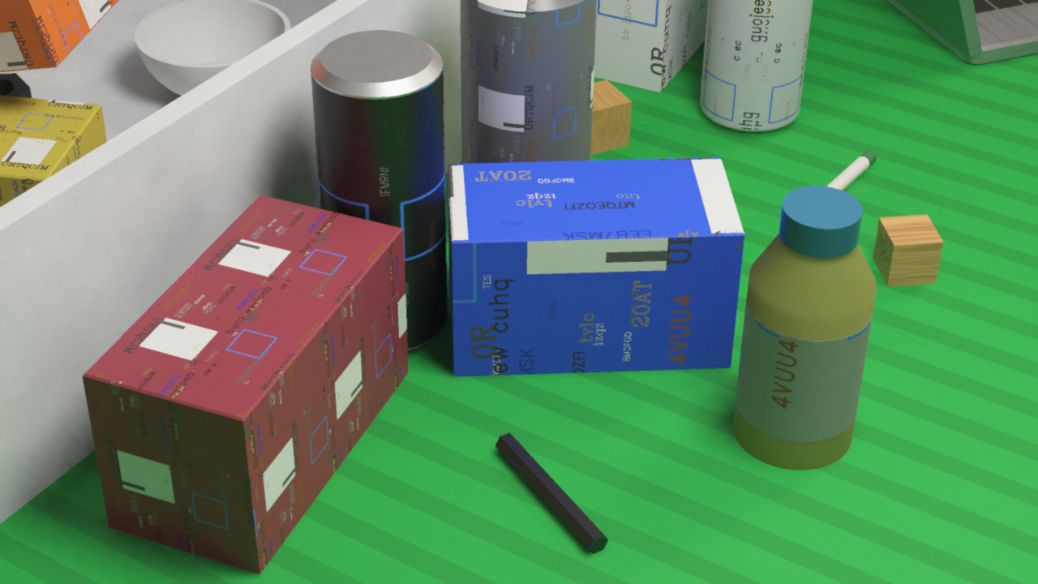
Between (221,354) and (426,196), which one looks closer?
(221,354)

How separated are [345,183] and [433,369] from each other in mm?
95

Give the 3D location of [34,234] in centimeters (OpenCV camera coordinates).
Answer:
(-17.6, -2.1, 62.0)

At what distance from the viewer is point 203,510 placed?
2.056 ft

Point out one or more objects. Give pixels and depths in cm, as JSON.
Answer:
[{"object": "box", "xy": [250, 381], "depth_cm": 60.8}]

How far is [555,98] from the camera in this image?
749 mm

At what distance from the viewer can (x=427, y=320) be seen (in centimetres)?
73.8

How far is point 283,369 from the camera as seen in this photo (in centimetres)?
61.4

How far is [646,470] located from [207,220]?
0.21 m

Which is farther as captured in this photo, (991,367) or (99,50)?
(99,50)

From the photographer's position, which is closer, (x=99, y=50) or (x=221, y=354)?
(x=221, y=354)

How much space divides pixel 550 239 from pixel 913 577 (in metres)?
0.19

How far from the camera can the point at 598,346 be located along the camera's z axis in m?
0.73

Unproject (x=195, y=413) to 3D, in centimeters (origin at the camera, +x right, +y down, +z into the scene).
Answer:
(-11.3, 4.2, 59.8)

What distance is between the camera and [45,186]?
629 millimetres

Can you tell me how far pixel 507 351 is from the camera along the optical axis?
2.380 feet

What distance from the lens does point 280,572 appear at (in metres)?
0.64

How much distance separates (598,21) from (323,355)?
35.2cm
